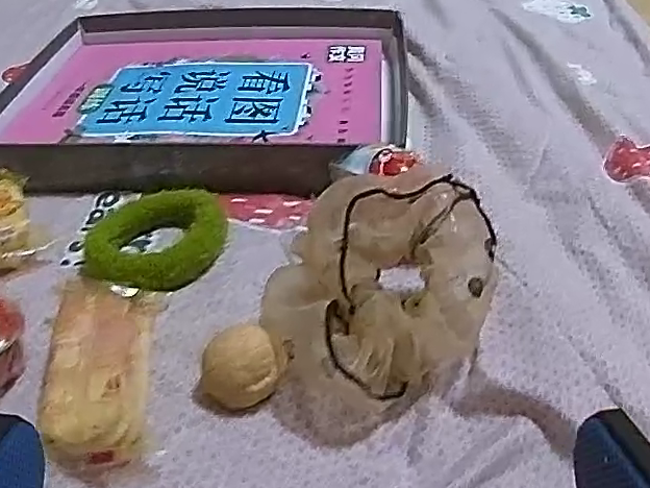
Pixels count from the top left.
In reality, the walnut at <242, 365> is 3.2cm wide.
